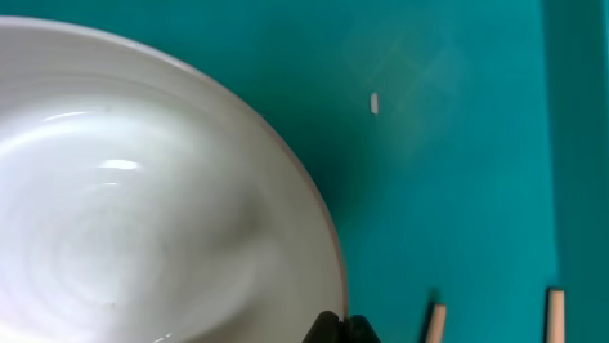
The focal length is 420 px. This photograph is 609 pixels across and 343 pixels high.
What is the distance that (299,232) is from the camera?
0.422 feet

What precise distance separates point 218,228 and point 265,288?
24mm

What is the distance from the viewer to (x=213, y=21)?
13.5 cm

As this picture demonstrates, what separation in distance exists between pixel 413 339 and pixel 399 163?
0.06 meters

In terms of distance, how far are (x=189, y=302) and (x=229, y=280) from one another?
1.5 centimetres

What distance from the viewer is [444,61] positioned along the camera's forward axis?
0.13 metres

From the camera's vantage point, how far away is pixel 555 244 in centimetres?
13.0

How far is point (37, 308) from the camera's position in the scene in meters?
0.14

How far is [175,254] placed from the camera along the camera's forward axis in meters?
0.13

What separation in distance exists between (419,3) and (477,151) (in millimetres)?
50

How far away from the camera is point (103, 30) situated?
5.41 inches

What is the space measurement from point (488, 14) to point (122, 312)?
14.9 centimetres

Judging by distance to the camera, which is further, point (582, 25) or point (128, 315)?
point (128, 315)

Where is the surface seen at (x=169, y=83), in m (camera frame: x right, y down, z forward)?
(-0.039, -0.026, 0.127)

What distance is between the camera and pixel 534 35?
0.414 ft

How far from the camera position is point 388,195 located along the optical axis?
13.3cm

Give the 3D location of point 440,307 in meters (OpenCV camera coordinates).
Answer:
(0.045, 0.045, 0.133)

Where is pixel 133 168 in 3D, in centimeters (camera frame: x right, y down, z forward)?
(-5.1, -0.1, 13.0)

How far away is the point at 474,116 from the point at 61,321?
0.479ft
